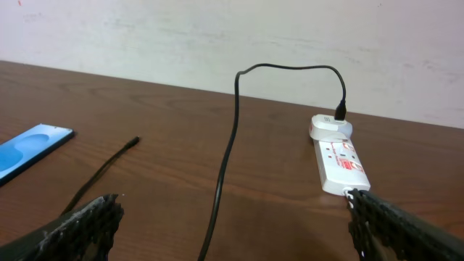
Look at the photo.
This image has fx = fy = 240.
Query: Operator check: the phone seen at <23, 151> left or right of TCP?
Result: My answer: left.
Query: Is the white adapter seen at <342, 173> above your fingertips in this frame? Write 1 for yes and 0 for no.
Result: 1.
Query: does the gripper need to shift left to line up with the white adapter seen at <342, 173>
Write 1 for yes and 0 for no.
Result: 0
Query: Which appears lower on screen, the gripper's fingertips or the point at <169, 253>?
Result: In the image, the point at <169, 253> appears lower than the gripper's fingertips.
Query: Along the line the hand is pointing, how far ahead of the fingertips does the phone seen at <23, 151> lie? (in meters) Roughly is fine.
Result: Approx. 0.23m.
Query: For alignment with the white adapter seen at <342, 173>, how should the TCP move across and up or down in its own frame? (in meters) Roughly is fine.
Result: You'd move 0.16m right and 0.13m down.
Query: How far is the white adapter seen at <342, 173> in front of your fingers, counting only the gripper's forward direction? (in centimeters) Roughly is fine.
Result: Approx. 21cm.
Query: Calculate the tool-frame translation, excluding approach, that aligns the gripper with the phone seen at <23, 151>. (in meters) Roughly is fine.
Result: The gripper should go 0.31m left and 0.11m down.
